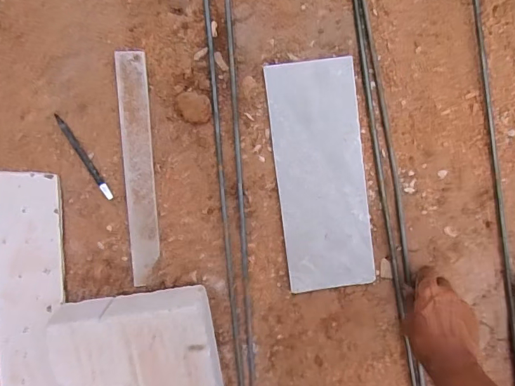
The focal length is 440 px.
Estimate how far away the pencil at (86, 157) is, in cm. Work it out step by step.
Edges: (55, 113), (112, 199)
True size across the view ~ 13.7 cm
Apparent size = sqrt((112 - 55)**2 + (199 - 113)**2) = 103 px
Distance from the camera = focal length * true size / apparent size = 440 * 13.7 / 103 = 58.5 cm
